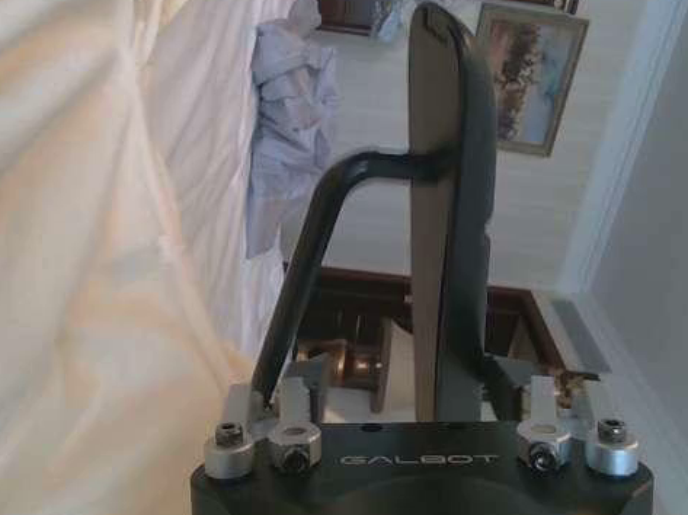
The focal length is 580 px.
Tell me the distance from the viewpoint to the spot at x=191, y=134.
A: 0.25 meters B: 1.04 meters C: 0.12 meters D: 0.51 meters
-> D: 0.51 meters
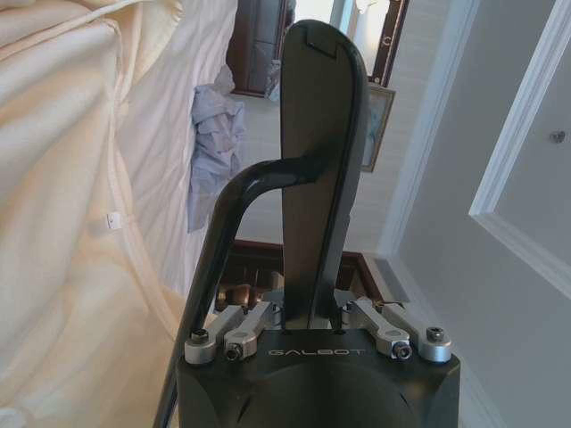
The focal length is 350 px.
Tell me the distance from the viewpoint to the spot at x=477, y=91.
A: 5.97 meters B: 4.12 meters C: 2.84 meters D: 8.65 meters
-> C: 2.84 meters
